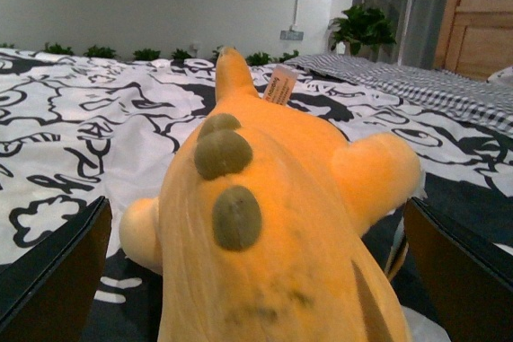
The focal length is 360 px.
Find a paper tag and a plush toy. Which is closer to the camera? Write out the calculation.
Paper tag: at (279, 86), depth ~ 30.3 cm
Plush toy: at (297, 171), depth ~ 14.7 cm
Depths: 14.7 < 30.3
Answer: plush toy
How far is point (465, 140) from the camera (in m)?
0.613
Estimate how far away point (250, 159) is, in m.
0.132
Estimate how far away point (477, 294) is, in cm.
7.5
